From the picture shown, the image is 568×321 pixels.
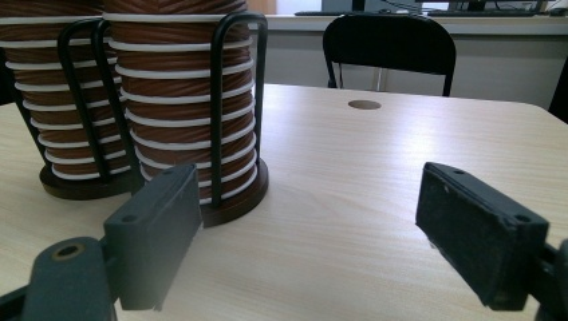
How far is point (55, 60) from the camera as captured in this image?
0.193m

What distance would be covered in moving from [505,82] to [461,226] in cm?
161.6

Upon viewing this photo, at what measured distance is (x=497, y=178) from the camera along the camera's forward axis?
0.832ft

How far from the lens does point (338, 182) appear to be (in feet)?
0.822

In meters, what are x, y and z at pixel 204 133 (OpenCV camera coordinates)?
(-0.049, -0.017, 0.180)

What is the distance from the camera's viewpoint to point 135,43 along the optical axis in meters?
0.155

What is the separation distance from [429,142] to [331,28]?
804 mm

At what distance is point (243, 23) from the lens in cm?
16.2

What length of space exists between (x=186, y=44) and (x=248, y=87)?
51 millimetres

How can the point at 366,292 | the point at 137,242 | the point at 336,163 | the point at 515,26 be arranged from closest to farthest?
the point at 137,242 → the point at 366,292 → the point at 336,163 → the point at 515,26

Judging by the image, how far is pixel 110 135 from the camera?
8.93 inches

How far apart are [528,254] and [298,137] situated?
0.284 meters

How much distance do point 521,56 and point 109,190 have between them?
1628mm

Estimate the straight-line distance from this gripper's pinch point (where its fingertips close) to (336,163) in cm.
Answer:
17.4

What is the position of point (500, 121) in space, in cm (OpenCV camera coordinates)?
(28.6, -5.1, 38.1)

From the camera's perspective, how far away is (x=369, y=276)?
0.536 ft

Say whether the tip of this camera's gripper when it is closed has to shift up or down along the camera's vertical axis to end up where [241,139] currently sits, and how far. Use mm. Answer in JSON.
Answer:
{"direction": "up", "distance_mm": 21}

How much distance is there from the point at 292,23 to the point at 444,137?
133.5 centimetres

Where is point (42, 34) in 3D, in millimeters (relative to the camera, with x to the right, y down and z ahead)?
(-155, -81, 186)

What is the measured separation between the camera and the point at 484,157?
290 mm

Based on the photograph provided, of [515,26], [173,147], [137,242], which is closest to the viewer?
[137,242]

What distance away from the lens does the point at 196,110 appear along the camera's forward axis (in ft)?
0.566

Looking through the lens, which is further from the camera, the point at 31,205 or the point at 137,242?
the point at 31,205

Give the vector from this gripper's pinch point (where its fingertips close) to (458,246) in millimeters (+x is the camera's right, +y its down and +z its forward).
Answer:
(38, 16, -36)

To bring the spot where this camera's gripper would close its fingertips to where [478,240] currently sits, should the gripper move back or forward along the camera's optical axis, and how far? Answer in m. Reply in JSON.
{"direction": "back", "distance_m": 0.043}

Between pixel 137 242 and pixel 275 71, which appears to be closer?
pixel 137 242

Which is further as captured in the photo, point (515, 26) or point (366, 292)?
point (515, 26)
